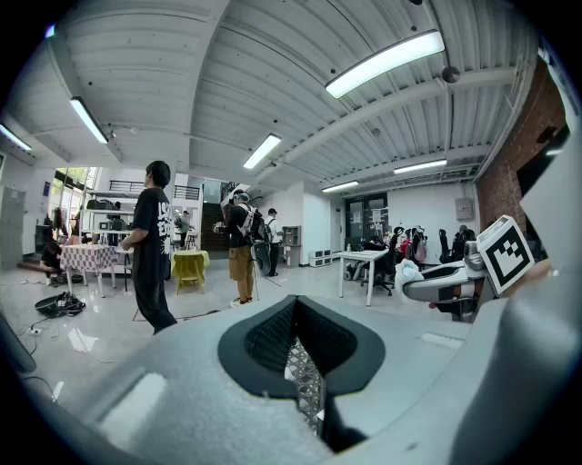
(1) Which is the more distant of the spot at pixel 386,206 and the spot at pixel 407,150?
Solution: The spot at pixel 386,206.
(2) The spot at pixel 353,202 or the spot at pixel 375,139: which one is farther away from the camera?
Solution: The spot at pixel 353,202.
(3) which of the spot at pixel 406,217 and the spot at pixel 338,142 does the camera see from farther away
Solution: The spot at pixel 406,217.
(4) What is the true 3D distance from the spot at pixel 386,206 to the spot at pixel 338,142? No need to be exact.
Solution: Roughly 3.5 m.
